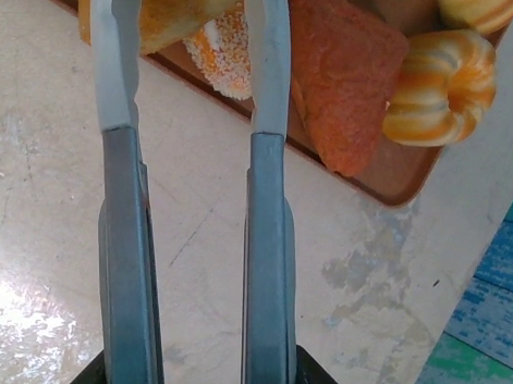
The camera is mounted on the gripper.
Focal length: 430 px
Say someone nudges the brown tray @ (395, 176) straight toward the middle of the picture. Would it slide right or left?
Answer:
left
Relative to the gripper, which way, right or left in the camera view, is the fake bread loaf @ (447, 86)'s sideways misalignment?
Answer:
right
